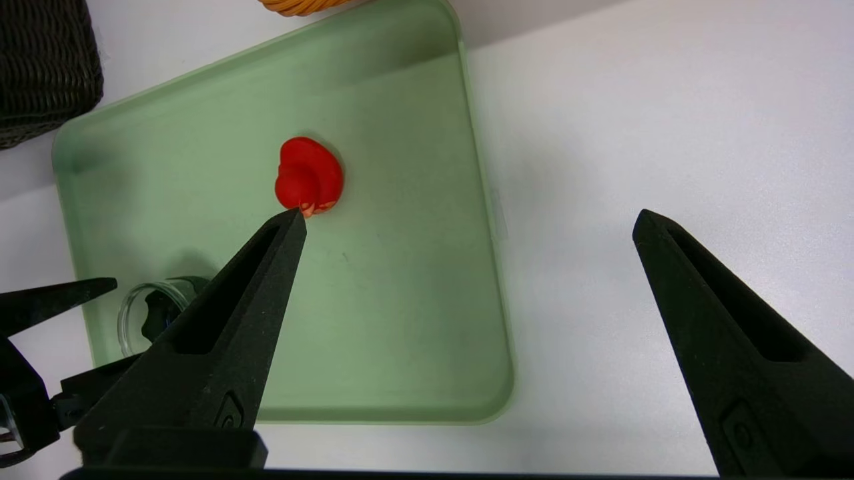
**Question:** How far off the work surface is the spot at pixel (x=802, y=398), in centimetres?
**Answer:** 18.9cm.

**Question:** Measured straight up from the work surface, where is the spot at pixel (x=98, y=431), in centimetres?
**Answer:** 22.4cm.

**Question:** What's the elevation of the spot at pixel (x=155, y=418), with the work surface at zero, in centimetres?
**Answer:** 22.0cm.

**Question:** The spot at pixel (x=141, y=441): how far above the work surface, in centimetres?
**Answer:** 22.4cm.

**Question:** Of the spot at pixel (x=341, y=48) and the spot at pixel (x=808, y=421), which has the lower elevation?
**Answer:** The spot at pixel (x=341, y=48).

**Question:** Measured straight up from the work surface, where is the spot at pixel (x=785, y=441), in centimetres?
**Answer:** 19.1cm.

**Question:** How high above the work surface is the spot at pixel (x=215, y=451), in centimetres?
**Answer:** 22.1cm.

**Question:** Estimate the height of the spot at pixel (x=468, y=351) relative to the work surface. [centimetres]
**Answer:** 0.0cm.

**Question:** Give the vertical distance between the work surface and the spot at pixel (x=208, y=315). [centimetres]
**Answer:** 19.9cm.

